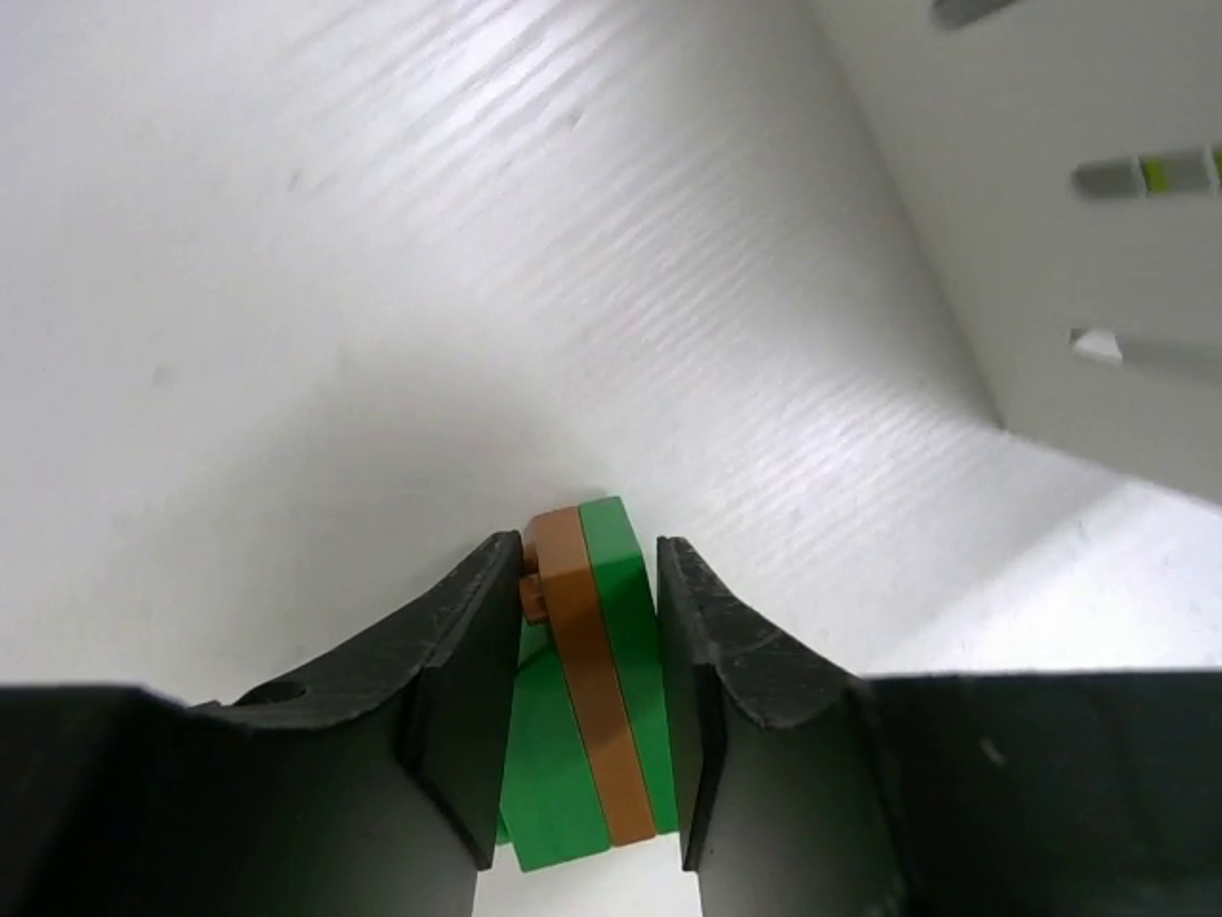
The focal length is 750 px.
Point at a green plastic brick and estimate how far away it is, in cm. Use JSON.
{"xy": [617, 562], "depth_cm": 13.6}
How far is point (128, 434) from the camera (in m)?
0.145
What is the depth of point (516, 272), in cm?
15.1
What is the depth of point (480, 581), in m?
0.116
